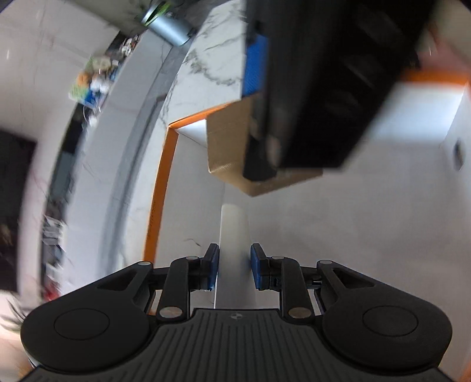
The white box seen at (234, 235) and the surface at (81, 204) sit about 1565 mm from each other.
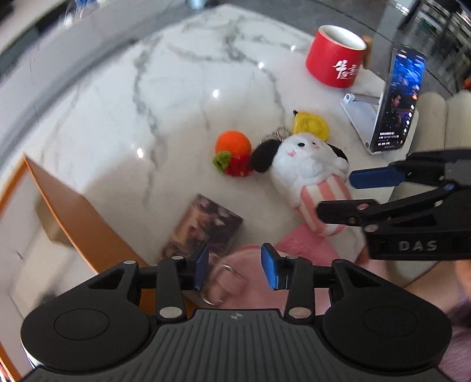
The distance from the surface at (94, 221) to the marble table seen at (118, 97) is 224 mm.
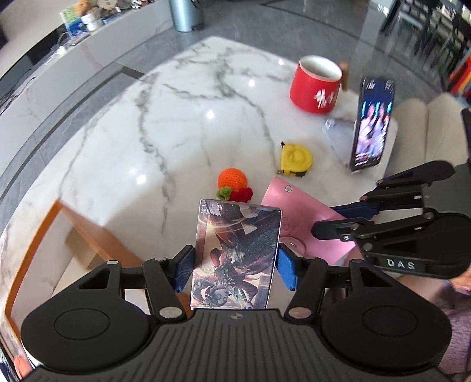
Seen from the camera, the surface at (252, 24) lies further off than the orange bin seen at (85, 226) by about 1166 mm.
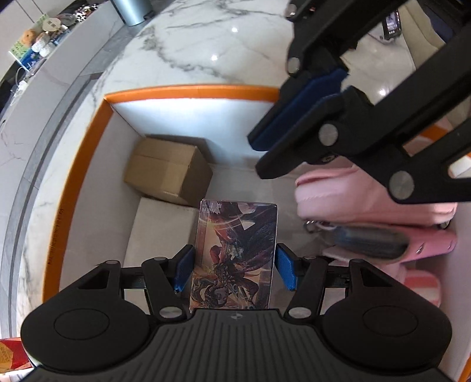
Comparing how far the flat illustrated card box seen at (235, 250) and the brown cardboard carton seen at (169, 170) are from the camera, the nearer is the flat illustrated card box.
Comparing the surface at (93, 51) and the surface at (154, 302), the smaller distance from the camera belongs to the surface at (154, 302).
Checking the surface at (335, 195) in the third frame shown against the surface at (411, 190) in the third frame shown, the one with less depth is the surface at (411, 190) in the third frame shown.
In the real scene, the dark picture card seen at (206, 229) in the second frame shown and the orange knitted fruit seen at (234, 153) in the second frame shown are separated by 84 mm, point to point.
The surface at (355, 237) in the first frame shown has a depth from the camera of 174 mm.
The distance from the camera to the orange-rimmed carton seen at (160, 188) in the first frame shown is 220 mm.
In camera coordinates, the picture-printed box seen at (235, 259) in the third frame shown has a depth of 134 mm.
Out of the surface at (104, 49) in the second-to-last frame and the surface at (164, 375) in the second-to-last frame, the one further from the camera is the surface at (104, 49) in the second-to-last frame.
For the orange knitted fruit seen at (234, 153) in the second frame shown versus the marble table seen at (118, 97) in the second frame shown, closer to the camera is the orange knitted fruit.
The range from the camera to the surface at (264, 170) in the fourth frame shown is 105 mm.
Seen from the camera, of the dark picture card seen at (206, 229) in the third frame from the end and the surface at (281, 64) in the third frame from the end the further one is the surface at (281, 64) in the third frame from the end.
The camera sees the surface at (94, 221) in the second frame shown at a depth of 183 mm.
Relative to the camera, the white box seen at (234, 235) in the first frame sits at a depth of 135 mm.
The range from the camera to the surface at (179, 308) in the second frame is 62 mm.
